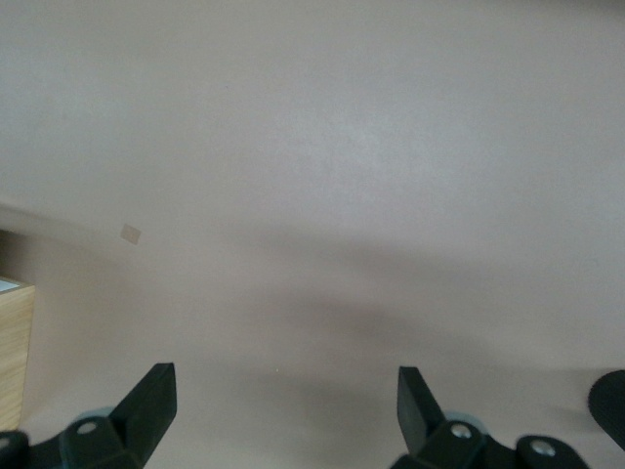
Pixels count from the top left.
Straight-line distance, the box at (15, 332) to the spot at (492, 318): 716 millimeters.
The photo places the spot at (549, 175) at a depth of 488 millimeters.
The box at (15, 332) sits 583 millimeters from the camera.
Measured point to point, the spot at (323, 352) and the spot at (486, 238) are 278 millimeters apart.
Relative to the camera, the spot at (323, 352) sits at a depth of 553 millimeters.
